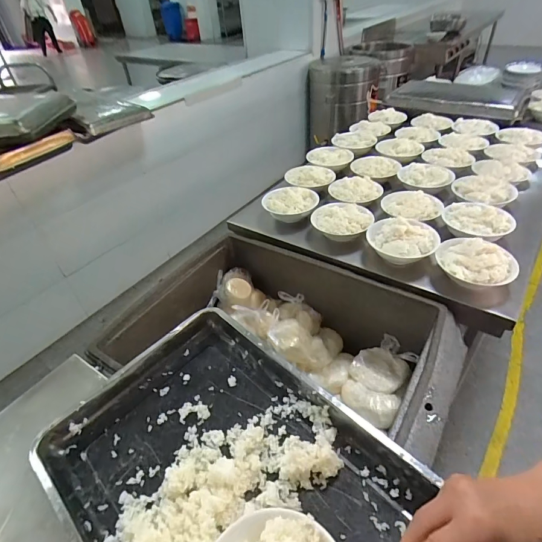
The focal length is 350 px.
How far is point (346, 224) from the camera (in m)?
0.97
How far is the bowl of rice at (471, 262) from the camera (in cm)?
81.9
